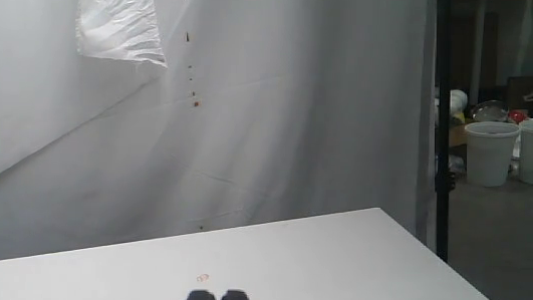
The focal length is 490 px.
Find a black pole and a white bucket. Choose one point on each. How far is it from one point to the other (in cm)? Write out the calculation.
Black pole: pixel (443, 178), depth ≈ 88.9 cm
White bucket: pixel (489, 138), depth ≈ 211.0 cm
Gap across the image ≈ 80.1 cm
Depth gap = 211.0 - 88.9 = 122.1 cm
Distance = √(gap across the image² + depth gap²) = √(80.1² + 122.1²) = 146.0 cm
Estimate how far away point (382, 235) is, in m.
0.634
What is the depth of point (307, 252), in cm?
61.1
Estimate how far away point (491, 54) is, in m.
2.522
